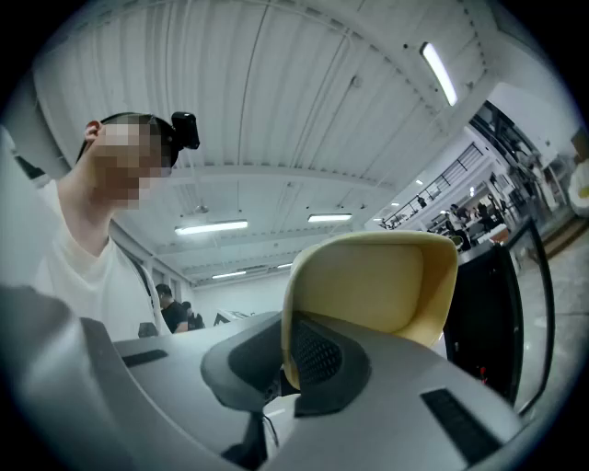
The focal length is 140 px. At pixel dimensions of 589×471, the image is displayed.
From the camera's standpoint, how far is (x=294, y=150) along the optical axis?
1.617 m

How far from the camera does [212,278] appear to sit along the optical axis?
3.888m

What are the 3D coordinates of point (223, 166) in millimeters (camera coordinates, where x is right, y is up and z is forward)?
(-860, 893, 1475)

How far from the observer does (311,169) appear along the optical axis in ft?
6.550

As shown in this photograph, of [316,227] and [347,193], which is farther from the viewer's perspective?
[316,227]

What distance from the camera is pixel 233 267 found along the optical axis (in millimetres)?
3948

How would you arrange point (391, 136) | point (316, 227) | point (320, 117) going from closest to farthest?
point (320, 117) < point (391, 136) < point (316, 227)

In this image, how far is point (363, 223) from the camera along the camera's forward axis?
4.126 meters

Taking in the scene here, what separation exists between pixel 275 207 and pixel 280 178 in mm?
787

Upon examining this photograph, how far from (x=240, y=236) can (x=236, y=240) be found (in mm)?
120

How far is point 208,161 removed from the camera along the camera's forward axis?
4.439 ft

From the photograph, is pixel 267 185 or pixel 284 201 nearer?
pixel 267 185

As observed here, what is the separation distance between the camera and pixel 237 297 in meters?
3.997

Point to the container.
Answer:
(378, 281)

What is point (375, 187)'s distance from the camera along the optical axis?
8.439 feet

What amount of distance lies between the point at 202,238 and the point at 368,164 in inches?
138.51

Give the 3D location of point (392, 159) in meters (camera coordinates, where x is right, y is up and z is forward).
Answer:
(1.945, 1.566, 2.169)

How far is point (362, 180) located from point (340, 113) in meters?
1.460
